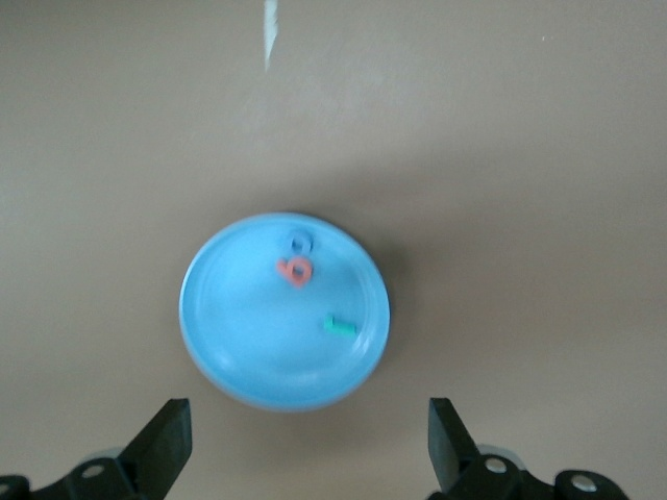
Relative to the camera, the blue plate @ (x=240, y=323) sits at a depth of 15.8 inches.
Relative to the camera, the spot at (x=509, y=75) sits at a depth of 13.5 inches.
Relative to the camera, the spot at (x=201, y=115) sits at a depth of 14.0 inches.
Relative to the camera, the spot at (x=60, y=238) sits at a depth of 15.2 inches.
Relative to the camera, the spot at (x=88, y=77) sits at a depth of 13.7 inches.
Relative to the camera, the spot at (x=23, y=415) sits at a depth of 17.3 inches.
